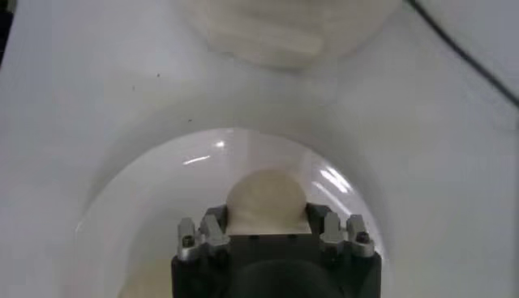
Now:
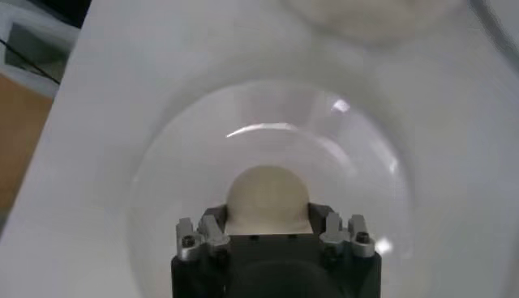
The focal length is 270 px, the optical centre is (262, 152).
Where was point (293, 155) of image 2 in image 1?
hidden
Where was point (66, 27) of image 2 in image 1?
hidden
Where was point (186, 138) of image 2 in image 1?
[120, 208]
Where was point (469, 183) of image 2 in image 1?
[437, 202]
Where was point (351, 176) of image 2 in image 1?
hidden
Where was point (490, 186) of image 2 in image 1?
[460, 202]
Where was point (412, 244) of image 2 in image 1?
[386, 279]
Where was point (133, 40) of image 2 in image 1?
[55, 112]
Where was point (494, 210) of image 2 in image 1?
[469, 226]
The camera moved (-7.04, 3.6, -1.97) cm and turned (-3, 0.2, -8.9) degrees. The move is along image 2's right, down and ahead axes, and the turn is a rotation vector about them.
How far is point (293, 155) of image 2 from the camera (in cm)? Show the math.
Same point in image 1: hidden, so can't triangulate
Depth by eye: about 32.2 cm
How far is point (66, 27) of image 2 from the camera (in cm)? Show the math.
Same point in image 1: hidden, so can't triangulate
Depth by eye: about 76.0 cm
